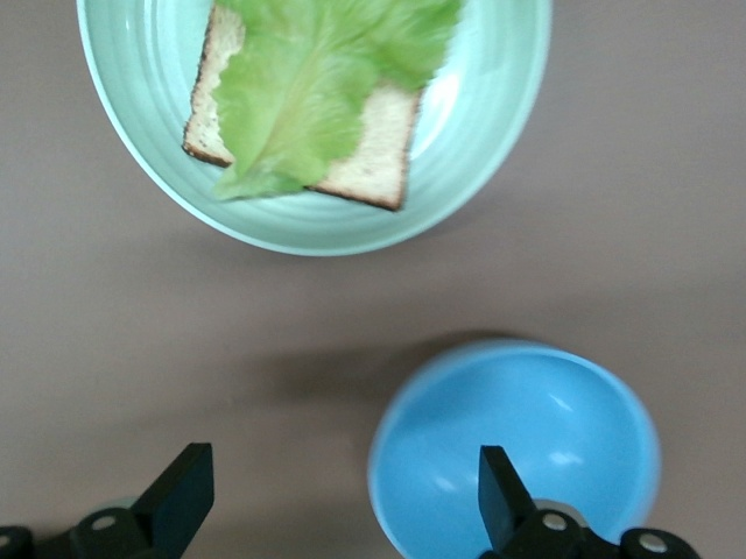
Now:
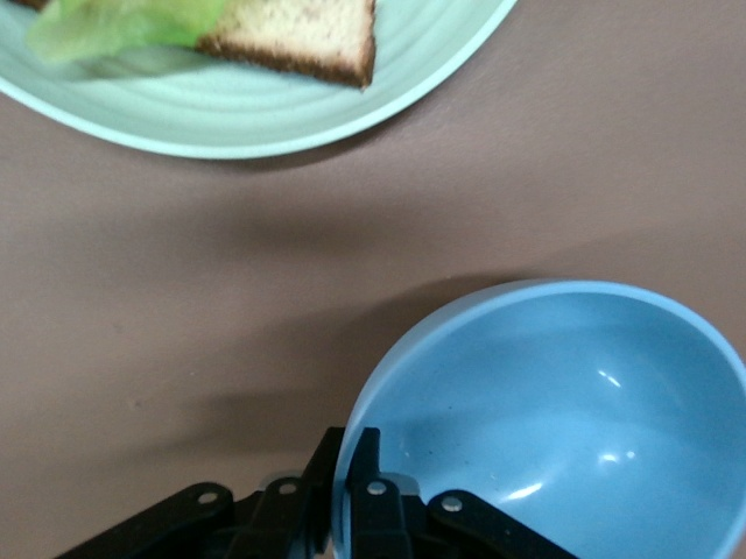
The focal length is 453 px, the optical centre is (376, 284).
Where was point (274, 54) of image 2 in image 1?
[345, 193]
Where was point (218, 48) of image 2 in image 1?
[313, 189]
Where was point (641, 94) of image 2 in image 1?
[582, 217]
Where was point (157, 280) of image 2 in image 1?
[255, 318]
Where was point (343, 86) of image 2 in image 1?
[385, 210]
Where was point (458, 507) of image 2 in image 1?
on the gripper
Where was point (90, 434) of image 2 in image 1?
[198, 416]
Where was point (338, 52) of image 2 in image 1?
[382, 196]
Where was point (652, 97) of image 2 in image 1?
[589, 219]
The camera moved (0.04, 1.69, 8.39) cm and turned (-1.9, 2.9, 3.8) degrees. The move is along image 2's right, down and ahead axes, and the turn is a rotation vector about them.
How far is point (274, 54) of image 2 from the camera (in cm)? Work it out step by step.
In image 1: (345, 193)
Lens distortion: small
With the camera's turn undone = (345, 193) rotated by (1.9, -2.9, -3.8) degrees = (315, 180)
Disparity in y = 180 - 54 = 126 px
Pixels from centre = 180 - 284 = -104 px
Depth = (focal length * move down - pixels from centre * move ahead) / disparity = (453 * 1.69 - (-104) * 8.39) / 126 = (765.57 - (-872.56)) / 126 = 1638.13 / 126 = 13.0 cm
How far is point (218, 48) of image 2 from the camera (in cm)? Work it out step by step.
In image 1: (313, 189)
Lens distortion: small
With the camera's turn undone = (313, 189) rotated by (1.9, -2.9, -3.8) degrees = (282, 178)
Disparity in y = 178 - 48 = 130 px
Pixels from centre = 178 - 284 = -106 px
Depth = (focal length * move down - pixels from centre * move ahead) / disparity = (453 * 1.69 - (-106) * 8.39) / 130 = (765.57 - (-889.34)) / 130 = 1654.91 / 130 = 12.7 cm
